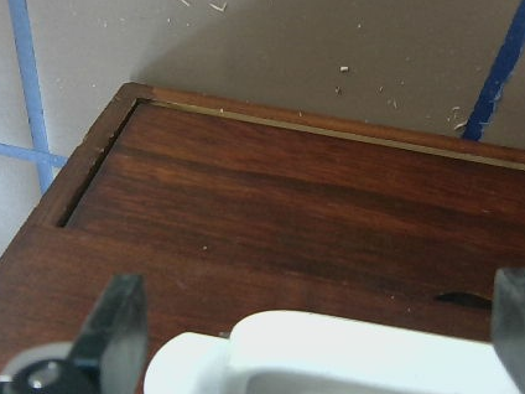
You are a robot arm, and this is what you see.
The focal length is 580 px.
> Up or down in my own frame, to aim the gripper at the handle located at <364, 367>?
It's down.
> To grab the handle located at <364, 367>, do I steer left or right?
Right for the handle located at <364, 367>.
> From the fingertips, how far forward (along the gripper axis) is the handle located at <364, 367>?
The handle located at <364, 367>: 0.007 m.
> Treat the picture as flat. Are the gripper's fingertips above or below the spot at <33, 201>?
The gripper's fingertips appear below the spot at <33, 201> in the picture.
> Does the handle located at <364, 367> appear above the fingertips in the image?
No.
